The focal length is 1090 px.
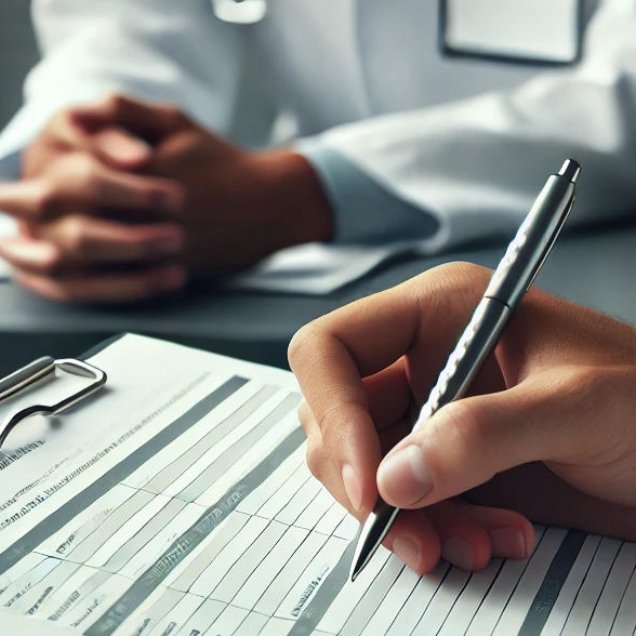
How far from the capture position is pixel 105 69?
1.00m

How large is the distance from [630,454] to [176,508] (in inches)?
6.1

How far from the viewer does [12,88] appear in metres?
1.50

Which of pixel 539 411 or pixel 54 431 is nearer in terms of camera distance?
pixel 539 411

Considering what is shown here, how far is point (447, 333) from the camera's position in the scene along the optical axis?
16.6 inches

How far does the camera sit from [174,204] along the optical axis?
756mm

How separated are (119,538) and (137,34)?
0.79 meters

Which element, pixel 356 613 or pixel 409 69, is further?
pixel 409 69

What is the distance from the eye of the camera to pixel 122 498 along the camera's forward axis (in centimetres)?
38

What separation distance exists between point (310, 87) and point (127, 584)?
88cm

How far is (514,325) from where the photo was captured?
39 cm

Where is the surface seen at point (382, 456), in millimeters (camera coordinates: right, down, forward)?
(22, 48, 374)

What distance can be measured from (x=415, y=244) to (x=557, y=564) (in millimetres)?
492

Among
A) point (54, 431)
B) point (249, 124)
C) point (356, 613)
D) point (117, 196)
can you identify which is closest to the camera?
point (356, 613)

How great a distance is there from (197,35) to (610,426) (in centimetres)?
84

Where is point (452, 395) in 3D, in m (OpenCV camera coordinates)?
(0.04, 0.03, 0.36)

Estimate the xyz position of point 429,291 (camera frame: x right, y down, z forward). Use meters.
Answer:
(0.04, -0.01, 0.42)

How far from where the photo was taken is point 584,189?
89 centimetres

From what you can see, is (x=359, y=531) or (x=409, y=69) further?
(x=409, y=69)

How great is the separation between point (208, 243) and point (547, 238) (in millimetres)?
414

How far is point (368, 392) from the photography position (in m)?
0.42

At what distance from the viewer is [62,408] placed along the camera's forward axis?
0.44 meters

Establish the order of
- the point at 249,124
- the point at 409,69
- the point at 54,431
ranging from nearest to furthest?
the point at 54,431, the point at 409,69, the point at 249,124
